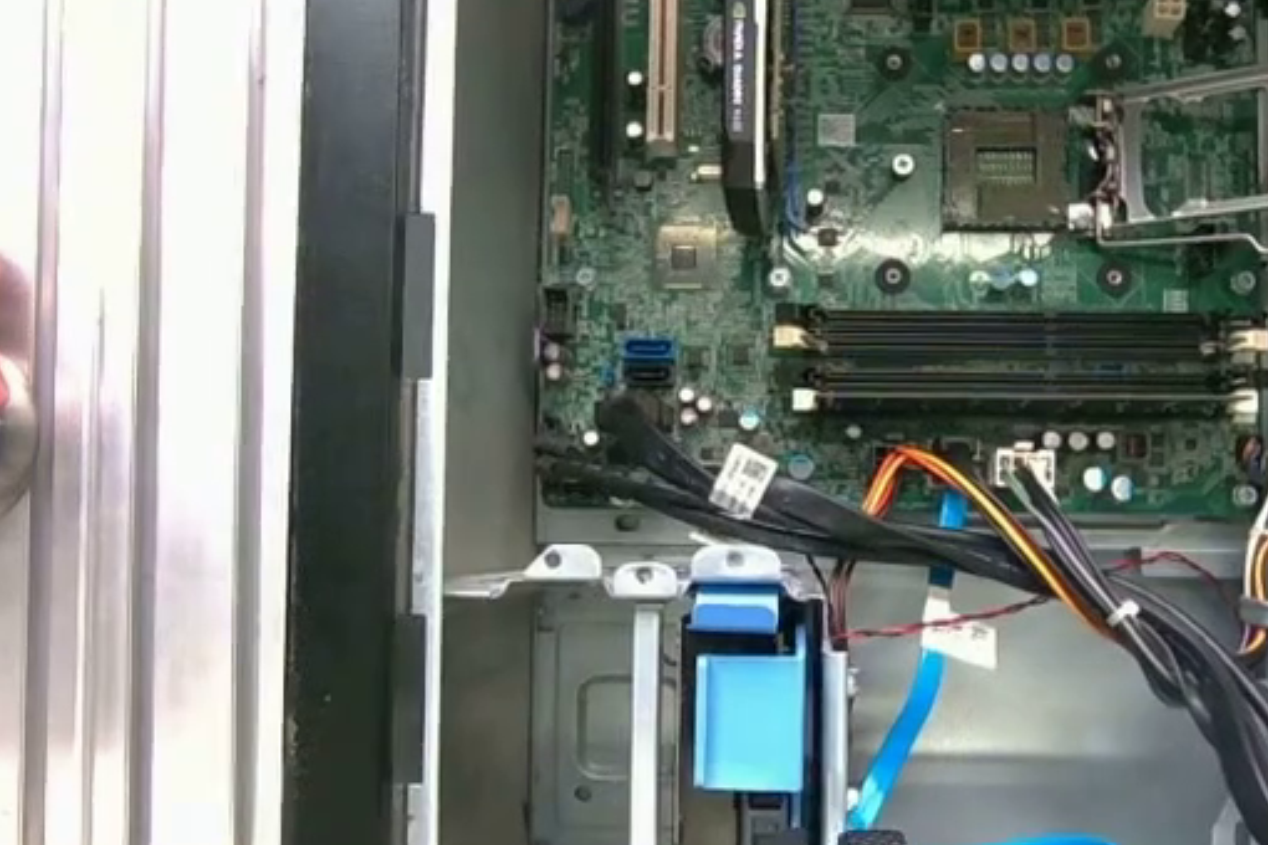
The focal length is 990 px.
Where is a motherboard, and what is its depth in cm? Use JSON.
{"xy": [836, 175], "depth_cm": 33.8}
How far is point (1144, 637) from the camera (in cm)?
27.0
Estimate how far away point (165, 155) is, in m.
0.368
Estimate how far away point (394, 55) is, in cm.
18.3
